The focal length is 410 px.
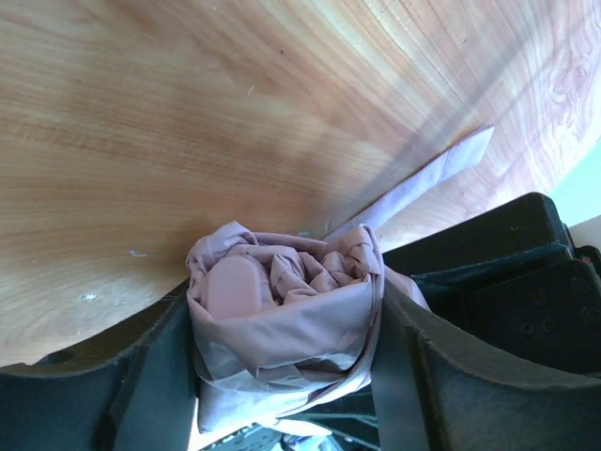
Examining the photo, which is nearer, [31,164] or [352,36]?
[31,164]

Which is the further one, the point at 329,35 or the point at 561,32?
the point at 561,32

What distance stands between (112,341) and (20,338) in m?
0.05

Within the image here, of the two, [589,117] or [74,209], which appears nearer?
[74,209]

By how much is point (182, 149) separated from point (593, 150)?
0.73 meters

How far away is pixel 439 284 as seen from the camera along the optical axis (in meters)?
0.16

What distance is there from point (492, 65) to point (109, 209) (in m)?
0.18

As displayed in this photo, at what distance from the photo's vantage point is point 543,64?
23.4 cm

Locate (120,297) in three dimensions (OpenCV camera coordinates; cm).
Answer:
(-5.7, 2.3, 12.5)

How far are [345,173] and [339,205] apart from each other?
0.066 feet

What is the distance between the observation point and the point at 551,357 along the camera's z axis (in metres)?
0.14

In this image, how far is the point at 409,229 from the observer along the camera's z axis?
27.7 cm

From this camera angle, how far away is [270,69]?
105 mm

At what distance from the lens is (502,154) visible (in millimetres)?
308

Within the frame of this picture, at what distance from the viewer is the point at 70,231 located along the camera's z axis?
96 mm

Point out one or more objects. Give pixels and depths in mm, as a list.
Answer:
- thin pink strap [439,178]: 246 mm

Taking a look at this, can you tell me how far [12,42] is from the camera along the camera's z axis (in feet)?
0.21

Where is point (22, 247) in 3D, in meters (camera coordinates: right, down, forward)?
(-0.064, 0.005, 0.090)
